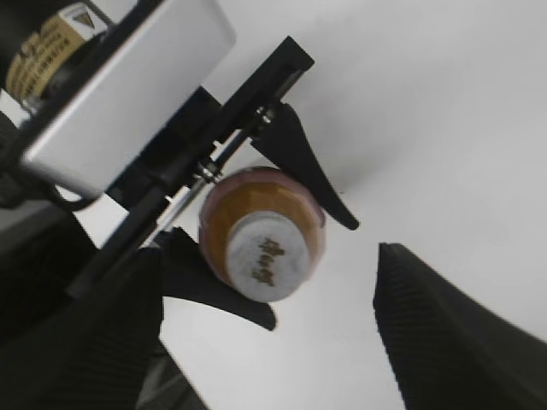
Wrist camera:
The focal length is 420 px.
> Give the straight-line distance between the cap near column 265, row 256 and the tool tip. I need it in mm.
23
